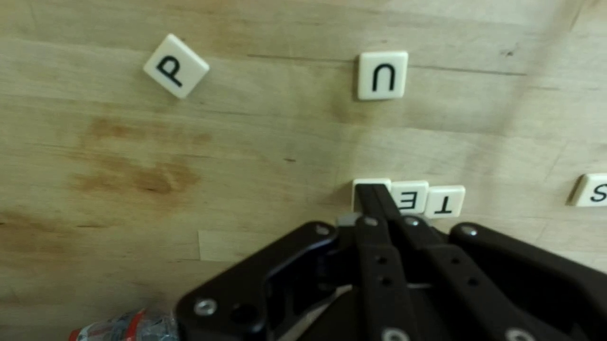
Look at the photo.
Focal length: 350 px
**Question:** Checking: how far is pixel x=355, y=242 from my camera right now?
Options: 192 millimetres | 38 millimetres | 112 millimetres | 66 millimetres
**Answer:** 112 millimetres

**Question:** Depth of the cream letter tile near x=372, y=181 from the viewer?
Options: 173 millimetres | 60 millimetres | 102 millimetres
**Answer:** 173 millimetres

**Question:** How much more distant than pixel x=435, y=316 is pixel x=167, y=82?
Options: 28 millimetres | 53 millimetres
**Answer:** 53 millimetres

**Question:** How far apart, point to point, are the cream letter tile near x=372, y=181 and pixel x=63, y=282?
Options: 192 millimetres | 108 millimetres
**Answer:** 192 millimetres

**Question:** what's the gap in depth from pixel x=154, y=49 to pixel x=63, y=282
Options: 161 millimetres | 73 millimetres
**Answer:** 73 millimetres

